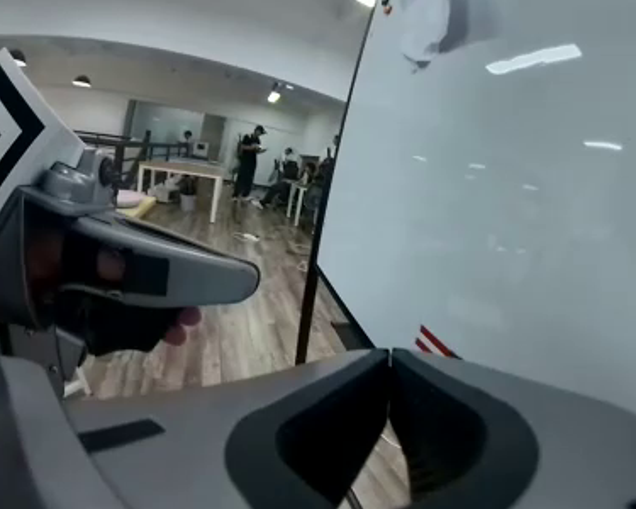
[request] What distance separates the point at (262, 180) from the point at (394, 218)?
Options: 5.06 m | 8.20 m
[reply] 5.06 m
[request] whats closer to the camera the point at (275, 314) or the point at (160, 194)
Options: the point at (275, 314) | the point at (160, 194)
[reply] the point at (275, 314)
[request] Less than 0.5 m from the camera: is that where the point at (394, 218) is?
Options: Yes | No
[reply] Yes
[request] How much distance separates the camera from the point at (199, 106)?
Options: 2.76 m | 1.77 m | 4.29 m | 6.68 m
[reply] 4.29 m
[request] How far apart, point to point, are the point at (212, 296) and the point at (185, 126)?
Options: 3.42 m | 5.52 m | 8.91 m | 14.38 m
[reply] 5.52 m
